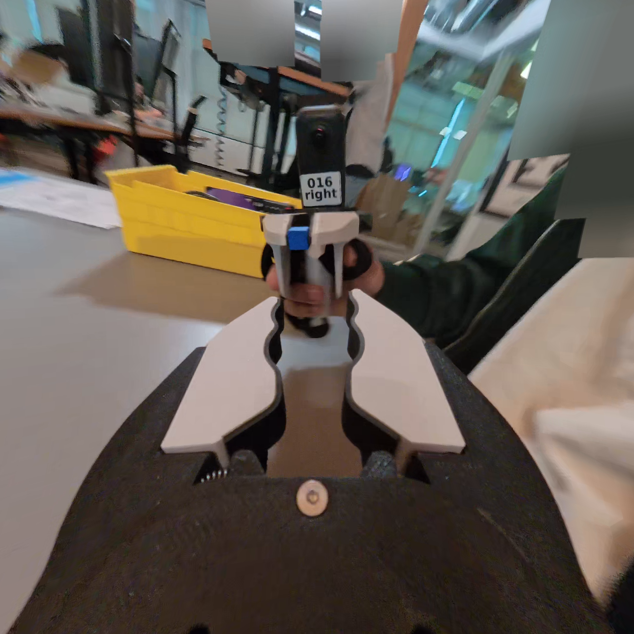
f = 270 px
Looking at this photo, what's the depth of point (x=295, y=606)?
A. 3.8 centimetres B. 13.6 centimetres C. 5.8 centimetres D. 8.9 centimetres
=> A
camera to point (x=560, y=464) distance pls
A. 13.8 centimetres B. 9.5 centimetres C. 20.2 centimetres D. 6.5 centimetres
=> C
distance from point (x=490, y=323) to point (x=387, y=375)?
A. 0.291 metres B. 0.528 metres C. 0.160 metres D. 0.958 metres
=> A
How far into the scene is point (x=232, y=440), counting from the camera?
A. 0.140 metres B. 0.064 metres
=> B
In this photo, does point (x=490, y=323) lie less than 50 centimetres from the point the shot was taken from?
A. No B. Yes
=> B
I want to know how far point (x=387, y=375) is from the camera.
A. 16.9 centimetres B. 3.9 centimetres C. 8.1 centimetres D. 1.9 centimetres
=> C
